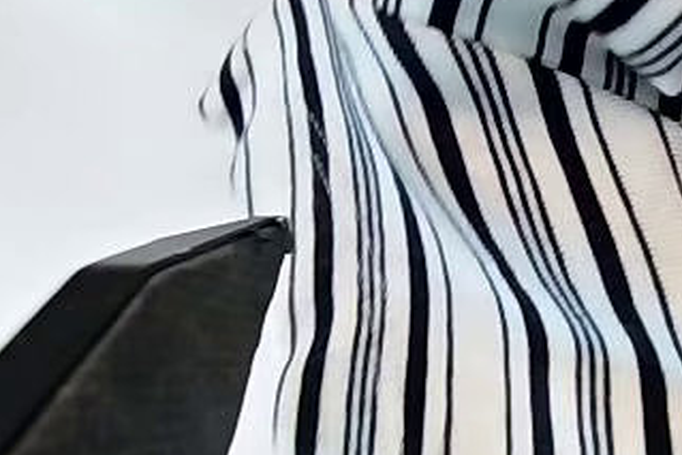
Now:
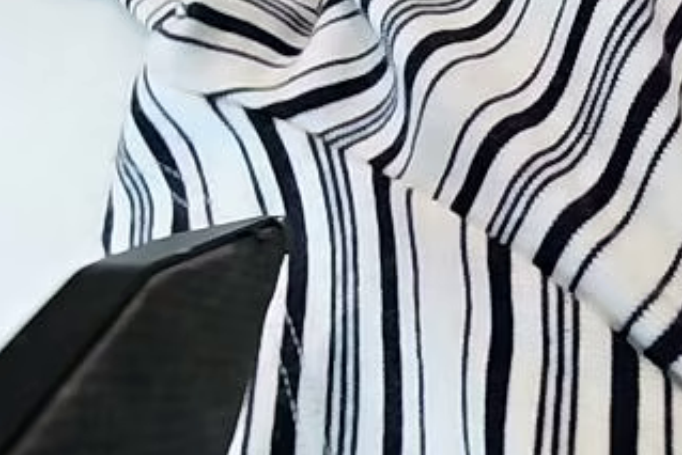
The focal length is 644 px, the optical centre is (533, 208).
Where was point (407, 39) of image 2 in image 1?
out of view
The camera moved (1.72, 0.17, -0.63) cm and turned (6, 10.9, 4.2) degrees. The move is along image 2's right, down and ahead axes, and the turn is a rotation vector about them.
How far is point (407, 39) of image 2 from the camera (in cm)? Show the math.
In image 1: out of view, so can't triangulate
Estimated depth ≈ 13.4 cm
